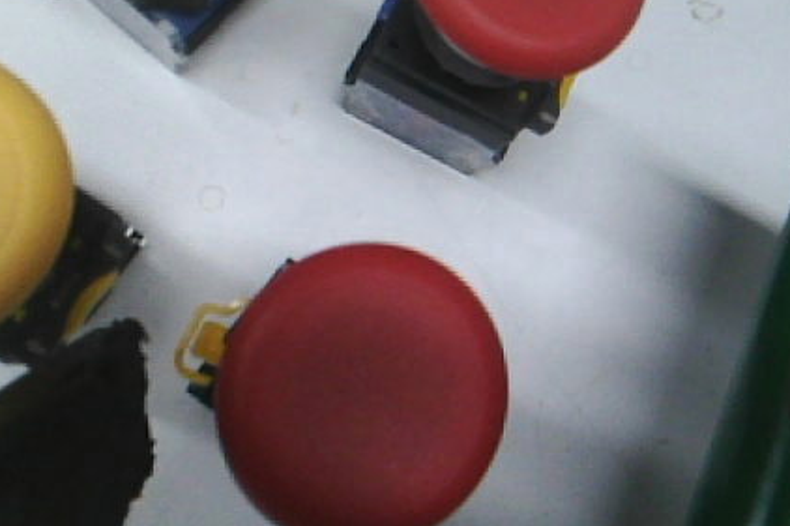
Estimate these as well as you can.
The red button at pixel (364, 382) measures 3.8 centimeters across.
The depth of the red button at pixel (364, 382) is 11.9 centimeters.
